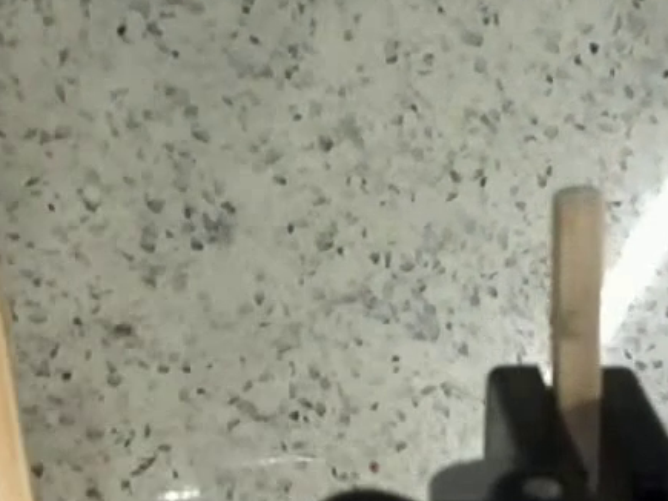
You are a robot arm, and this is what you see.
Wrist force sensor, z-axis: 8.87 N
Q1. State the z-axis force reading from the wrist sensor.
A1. 8.87 N

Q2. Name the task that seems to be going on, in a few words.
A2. Holding or moving a wooden stick

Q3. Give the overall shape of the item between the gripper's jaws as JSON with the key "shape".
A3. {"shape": "long, narrow stick with a blunt end"}

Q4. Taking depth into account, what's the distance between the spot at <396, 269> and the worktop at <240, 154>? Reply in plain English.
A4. 48 mm or so.

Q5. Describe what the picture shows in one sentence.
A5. A black gripper holds a light wooden stick over a pale, grey-speckled surface, with part of another wood-coloured object at the left edge.

